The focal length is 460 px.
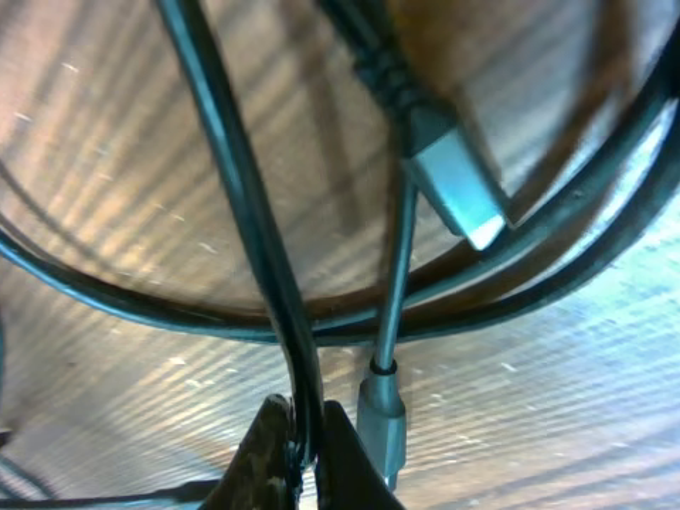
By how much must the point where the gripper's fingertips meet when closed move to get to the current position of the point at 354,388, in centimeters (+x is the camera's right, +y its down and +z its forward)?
(0.9, 0.3, 3.6)

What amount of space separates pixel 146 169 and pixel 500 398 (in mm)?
102

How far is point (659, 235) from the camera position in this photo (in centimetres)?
8.2

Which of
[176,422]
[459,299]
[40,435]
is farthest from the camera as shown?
[40,435]

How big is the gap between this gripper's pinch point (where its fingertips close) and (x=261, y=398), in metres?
0.06

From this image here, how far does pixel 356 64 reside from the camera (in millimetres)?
76

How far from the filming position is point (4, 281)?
0.14 meters

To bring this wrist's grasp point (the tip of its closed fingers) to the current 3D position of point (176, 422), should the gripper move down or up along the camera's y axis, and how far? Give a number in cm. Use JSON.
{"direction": "down", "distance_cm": 3.0}

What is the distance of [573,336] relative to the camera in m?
0.10

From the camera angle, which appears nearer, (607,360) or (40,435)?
(607,360)

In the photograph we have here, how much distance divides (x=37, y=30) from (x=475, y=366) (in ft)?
0.39

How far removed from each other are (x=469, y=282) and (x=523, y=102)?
39 mm

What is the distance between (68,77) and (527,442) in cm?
14.2

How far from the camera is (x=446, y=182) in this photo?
0.08 metres

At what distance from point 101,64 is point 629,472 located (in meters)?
0.16

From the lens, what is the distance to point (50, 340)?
0.521 ft

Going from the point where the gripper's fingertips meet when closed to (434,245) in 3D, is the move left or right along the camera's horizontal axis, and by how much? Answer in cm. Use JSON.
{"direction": "right", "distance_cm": 2.4}

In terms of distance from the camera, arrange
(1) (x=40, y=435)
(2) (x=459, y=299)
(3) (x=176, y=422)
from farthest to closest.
(1) (x=40, y=435) > (3) (x=176, y=422) > (2) (x=459, y=299)

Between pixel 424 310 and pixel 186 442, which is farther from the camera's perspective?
pixel 186 442

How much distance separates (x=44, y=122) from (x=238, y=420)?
0.361 feet

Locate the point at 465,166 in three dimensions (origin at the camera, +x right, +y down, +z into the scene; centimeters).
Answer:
(2.0, -1.5, 7.6)

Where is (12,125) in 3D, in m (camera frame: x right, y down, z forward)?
(-0.077, -0.030, 0.103)

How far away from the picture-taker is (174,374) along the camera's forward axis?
151mm

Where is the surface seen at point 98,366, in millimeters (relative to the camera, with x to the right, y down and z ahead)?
(-87, 40, 161)

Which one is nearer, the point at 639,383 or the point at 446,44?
the point at 446,44

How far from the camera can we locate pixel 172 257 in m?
0.12

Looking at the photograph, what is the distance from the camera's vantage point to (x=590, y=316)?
0.10 m
